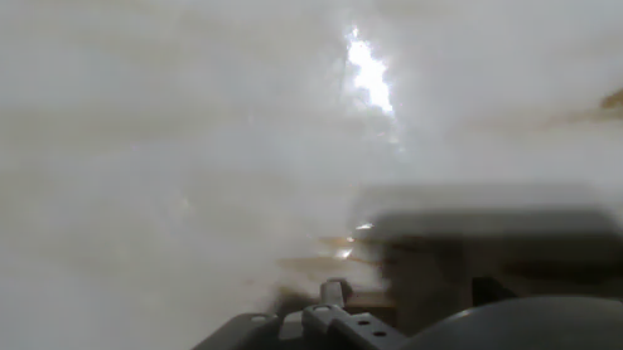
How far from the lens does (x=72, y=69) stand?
24.0 centimetres

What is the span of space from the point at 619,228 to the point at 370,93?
0.355 ft

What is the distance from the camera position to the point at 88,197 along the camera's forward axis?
24.0 cm

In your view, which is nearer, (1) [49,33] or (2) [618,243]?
(2) [618,243]

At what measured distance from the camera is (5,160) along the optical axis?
0.799ft

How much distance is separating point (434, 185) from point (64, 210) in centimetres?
15.4

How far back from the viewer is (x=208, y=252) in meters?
0.236

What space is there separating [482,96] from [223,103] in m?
0.104

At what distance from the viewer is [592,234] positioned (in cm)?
22.1

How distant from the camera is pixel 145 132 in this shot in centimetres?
23.7

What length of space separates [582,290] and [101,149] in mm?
201

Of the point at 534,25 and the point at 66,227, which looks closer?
the point at 534,25

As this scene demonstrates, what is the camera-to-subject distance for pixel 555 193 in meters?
0.222

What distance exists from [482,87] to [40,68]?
183 millimetres

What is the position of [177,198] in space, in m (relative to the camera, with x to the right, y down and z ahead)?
(-0.056, 0.010, 0.237)

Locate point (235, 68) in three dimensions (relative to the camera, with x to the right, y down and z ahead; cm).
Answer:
(-3.1, -4.4, 23.3)

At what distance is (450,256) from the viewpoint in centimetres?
22.6

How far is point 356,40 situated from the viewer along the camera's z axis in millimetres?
228

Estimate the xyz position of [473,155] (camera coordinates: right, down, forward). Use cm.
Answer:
(6.4, -0.8, 22.4)

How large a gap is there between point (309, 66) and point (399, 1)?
4.4 cm
